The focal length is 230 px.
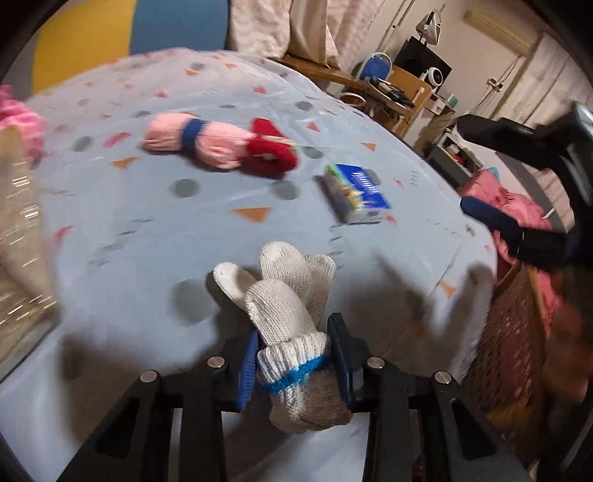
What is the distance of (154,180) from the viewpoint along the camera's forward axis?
0.19 metres

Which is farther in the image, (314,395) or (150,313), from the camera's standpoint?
(150,313)

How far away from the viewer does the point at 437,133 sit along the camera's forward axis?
192.7cm

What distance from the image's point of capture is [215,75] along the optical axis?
1.049 ft

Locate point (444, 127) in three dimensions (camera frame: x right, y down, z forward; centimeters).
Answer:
(172.8, -151.3, 185.9)

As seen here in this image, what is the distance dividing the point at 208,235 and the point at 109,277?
0.289 ft

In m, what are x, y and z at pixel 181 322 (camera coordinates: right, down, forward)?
(-0.073, 0.041, 0.130)

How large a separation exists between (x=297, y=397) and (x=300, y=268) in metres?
0.07

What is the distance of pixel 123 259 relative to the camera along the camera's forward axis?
0.450 ft

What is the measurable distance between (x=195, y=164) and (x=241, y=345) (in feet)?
0.68

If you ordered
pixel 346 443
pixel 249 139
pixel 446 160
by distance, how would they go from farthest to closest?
1. pixel 446 160
2. pixel 249 139
3. pixel 346 443

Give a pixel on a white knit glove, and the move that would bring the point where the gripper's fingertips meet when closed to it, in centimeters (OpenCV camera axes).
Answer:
(282, 297), offset (-0.6, -1.6, -2.0)

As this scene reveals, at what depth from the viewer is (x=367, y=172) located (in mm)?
311

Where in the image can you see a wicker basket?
[512,334]

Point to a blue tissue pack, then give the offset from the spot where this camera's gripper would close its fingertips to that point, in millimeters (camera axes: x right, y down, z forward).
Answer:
(356, 193), offset (64, -103, 91)

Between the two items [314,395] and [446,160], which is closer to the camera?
[314,395]

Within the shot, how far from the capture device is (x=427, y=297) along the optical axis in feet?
0.67

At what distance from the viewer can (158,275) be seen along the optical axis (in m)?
0.14

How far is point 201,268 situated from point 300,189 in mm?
140

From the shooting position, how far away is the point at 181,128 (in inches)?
7.57
